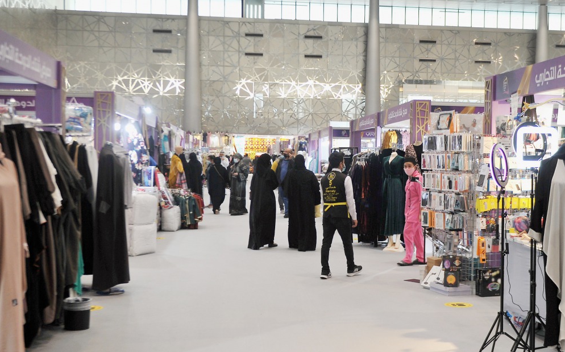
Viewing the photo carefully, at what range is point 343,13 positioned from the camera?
27301 millimetres

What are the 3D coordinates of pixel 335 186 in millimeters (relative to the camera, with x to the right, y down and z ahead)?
(598, 122, 7006)

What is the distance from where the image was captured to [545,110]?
6.24m

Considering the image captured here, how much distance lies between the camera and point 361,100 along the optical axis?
27107 mm

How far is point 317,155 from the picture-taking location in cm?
2136

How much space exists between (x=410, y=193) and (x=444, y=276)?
1711mm

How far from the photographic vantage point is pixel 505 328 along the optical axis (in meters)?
5.02

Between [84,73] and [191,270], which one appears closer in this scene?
[191,270]

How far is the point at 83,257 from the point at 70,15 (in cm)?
2214

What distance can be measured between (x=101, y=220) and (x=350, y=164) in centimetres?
687

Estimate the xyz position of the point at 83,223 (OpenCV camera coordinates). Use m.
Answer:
(-1.82, 0.43, 5.74)

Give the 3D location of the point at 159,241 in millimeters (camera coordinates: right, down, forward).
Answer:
(-1970, 1057, 10012)

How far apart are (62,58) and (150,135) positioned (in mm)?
14995

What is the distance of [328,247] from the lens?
701cm

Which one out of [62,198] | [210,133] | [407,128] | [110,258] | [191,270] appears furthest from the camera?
[210,133]

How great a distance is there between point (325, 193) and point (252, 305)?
73.0 inches

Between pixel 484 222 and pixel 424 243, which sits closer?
pixel 484 222

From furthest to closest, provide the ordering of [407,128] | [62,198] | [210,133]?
[210,133] → [407,128] → [62,198]

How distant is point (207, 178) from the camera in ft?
50.1

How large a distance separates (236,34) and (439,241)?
68.7 ft

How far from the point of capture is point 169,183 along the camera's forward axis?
12977 mm

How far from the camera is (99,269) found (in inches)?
232

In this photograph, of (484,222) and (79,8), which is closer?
(484,222)
